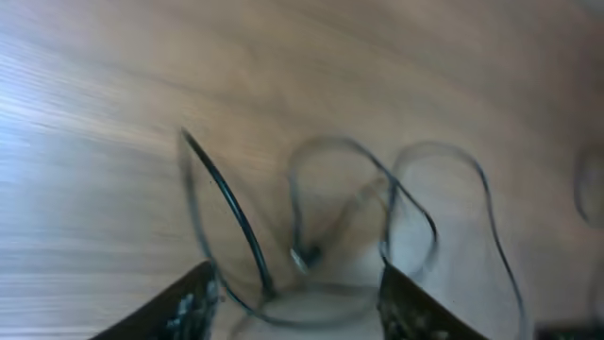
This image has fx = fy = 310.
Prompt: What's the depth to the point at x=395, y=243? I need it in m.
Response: 0.307 m

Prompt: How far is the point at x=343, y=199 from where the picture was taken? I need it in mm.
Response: 282 mm

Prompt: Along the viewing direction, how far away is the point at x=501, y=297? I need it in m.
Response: 0.379 m

